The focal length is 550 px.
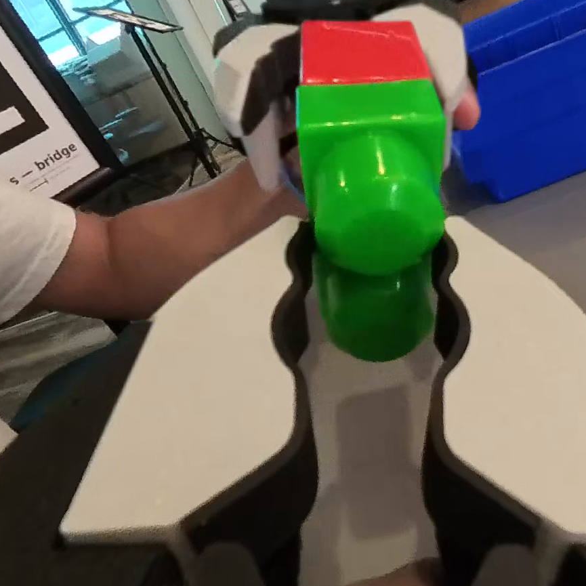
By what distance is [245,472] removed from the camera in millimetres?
71

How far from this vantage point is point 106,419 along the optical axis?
0.081 m

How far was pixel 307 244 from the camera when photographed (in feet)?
0.399

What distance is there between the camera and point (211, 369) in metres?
0.087

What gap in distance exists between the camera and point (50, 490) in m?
0.073

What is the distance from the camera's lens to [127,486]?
72mm

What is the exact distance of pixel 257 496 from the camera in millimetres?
70

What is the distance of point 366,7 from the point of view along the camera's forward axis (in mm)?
238

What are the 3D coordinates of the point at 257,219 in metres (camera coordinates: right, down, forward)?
(-0.021, -0.054, 0.397)

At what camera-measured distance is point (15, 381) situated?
104.02 inches
